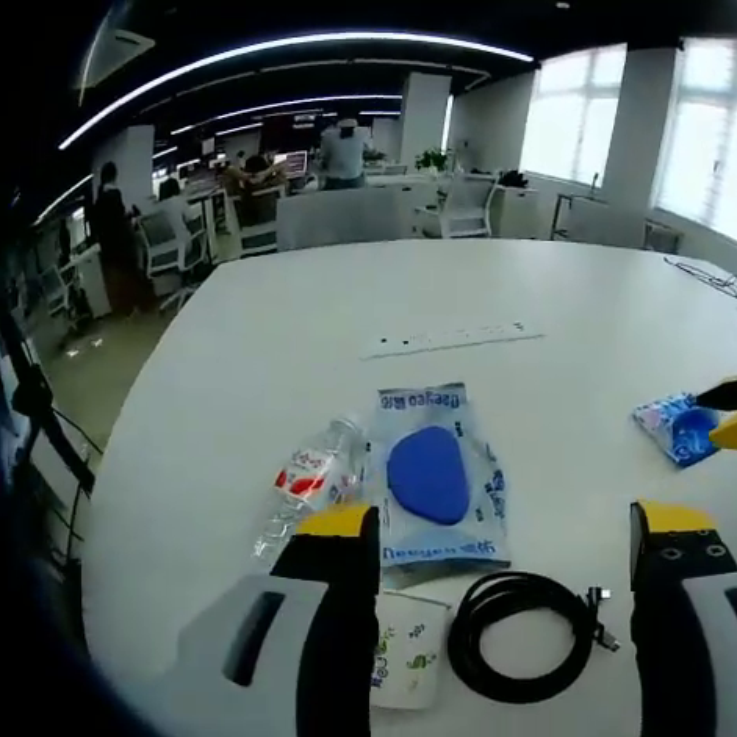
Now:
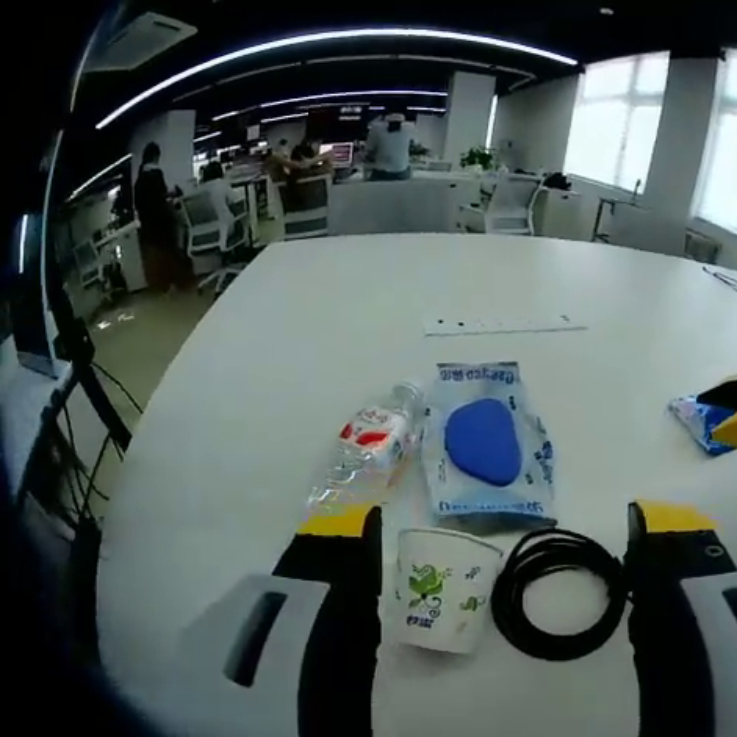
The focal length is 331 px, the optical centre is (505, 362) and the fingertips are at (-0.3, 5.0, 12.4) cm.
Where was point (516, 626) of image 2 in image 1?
[476, 673]
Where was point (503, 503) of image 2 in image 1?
[450, 545]
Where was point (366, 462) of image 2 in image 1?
[300, 512]
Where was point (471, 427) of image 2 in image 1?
[416, 461]
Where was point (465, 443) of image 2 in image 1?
[410, 479]
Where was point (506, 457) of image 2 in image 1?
[453, 492]
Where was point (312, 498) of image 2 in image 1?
[252, 552]
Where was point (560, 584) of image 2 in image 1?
[520, 627]
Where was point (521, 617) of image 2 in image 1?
[481, 663]
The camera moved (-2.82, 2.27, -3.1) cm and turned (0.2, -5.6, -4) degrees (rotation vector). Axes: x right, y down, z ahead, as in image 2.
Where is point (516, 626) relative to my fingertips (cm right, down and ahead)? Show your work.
In image 1: (476, 673)
Lens distortion: too large to triangulate
Estimated depth ≈ 18.4 cm
Right of the camera ≈ 0.8 cm
Down from the camera ≈ 19.2 cm
Offset = (right, down, depth) − fingertips = (0.8, 19.2, 18.4) − (-0.3, 5.0, 12.4) = (1.1, 14.2, 6.0) cm
If I closed now, would that point be between the fingertips? no
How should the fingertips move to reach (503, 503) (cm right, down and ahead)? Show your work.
In image 1: (450, 545)
Lens distortion: too large to triangulate
Estimated depth ≈ 26.8 cm
Right of the camera ≈ -0.2 cm
Down from the camera ≈ 12.1 cm
Offset = (right, down, depth) − fingertips = (-0.2, 12.1, 26.8) − (-0.3, 5.0, 12.4) = (0.1, 7.1, 14.4) cm
If I closed now, would that point be between the fingertips? no
